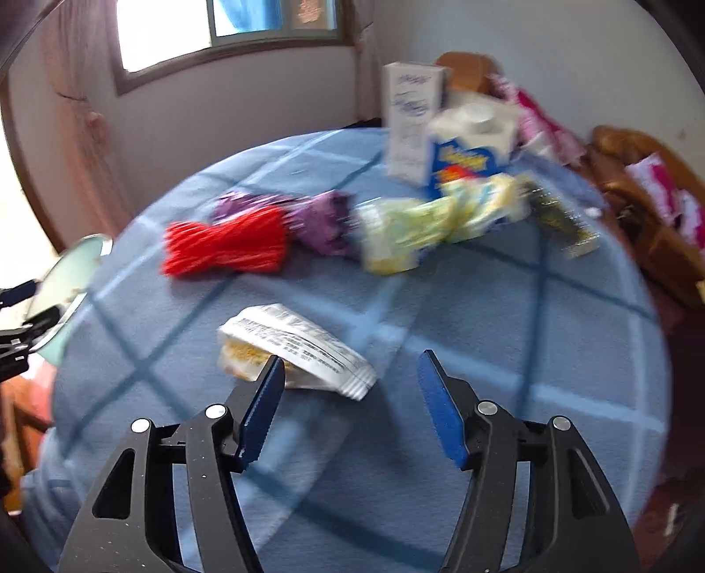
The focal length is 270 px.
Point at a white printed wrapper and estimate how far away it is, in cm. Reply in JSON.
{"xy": [319, 362], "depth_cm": 11.6}
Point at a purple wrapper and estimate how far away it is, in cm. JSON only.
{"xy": [319, 221], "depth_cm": 18.1}
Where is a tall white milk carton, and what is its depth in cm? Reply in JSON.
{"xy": [414, 88], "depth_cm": 19.9}
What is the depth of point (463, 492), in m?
0.093
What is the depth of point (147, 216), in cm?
25.6
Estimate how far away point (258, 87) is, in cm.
121.9
